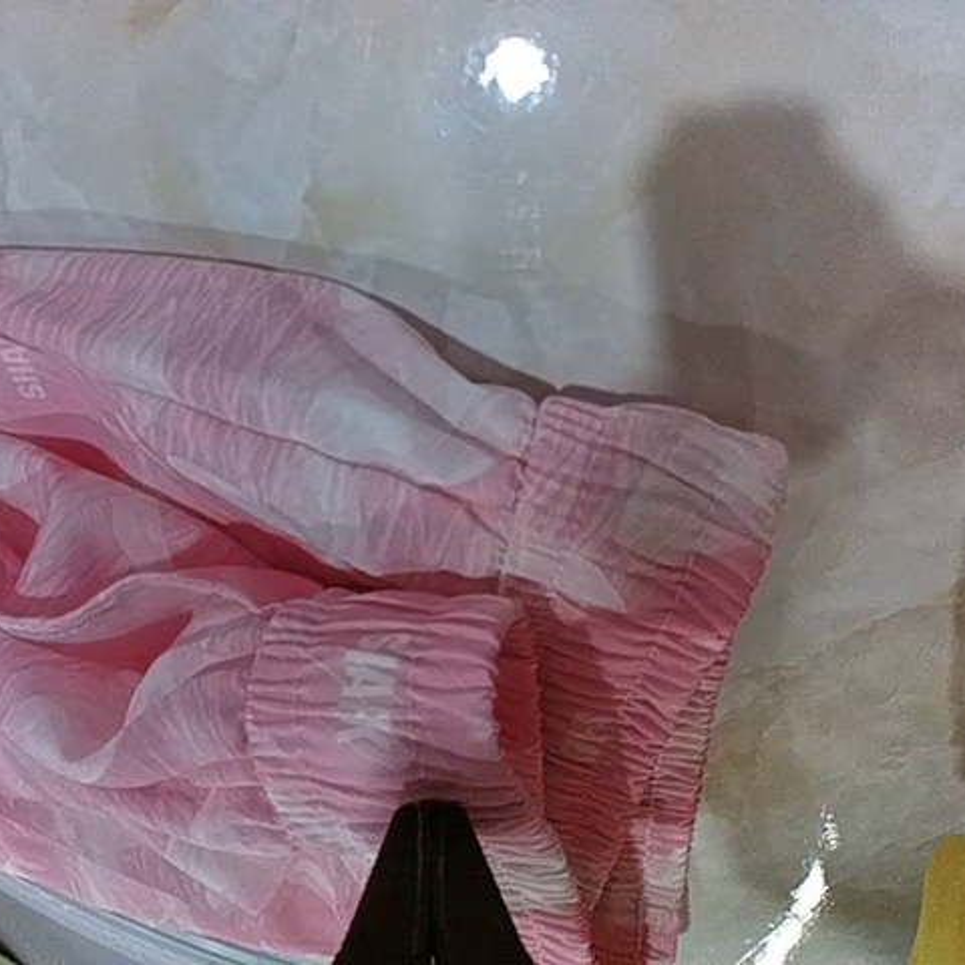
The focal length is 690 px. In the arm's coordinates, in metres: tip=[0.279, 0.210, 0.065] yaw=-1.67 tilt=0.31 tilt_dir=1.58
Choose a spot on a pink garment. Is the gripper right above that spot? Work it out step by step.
Pink garment: at (173, 577)
Spot straight below the gripper: (508, 615)
Error right in the image ~ -0.065 m
Error up in the image ~ 0.012 m
Image right, in the arm's axes = (cos(yaw), sin(yaw)) = (cos(-1.67), sin(-1.67)) = (-0.099, -0.995)
Image up, in the arm's axes = (-sin(yaw), cos(yaw)) = (0.995, -0.099)
Move = error right * image right + error up * image up = -0.065 * (-0.099, -0.995) + 0.012 * (0.995, -0.099) = (0.018, 0.063) m
Target = tip + move = (0.279, 0.210) + (0.018, 0.063) = (0.297, 0.273) m
Distance to move = sqrt(0.018**2 + 0.063**2) = 0.066 m
Lined up (within 0.02 m)? 0.066 >= 0.02, so no
